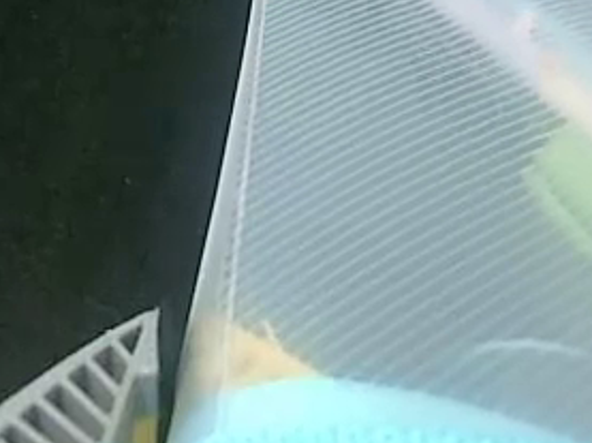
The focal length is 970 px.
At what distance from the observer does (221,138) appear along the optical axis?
26.5cm

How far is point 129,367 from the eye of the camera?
0.112m

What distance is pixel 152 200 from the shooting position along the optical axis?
26.5cm

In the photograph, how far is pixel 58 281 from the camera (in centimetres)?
26.4

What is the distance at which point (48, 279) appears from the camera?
26.4cm

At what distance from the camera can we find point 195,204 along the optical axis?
0.265 meters

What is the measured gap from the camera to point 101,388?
0.352ft

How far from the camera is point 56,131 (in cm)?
26.5
